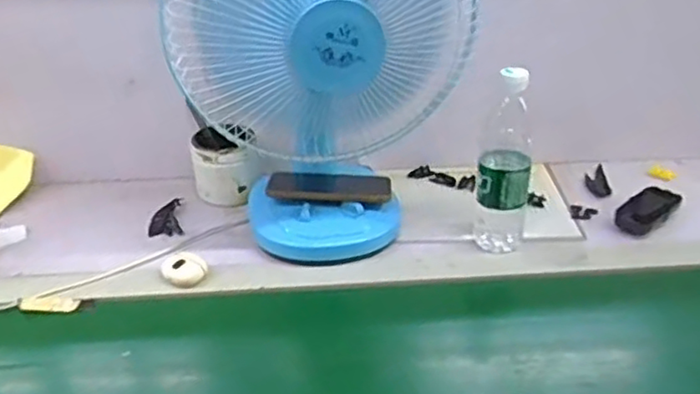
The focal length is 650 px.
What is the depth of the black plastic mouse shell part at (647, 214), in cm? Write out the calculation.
Opposite edges: (621, 232), (671, 191)
Real span ≈ 9.0 cm
Span in pixels = √((671 - 621)² + (232 - 191)²) = 65 px
Distance from the camera = focal length × real span / span in pixels = 650 × 9.0 / 65 = 90.0 cm
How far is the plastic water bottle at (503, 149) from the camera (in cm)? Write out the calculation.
Opposite edges: (512, 67), (496, 253)
Real span ≈ 22.9 cm
Span in pixels = √((512 - 496)² + (253 - 67)²) = 187 px
Distance from the camera = focal length × real span / span in pixels = 650 × 22.9 / 187 = 79.6 cm
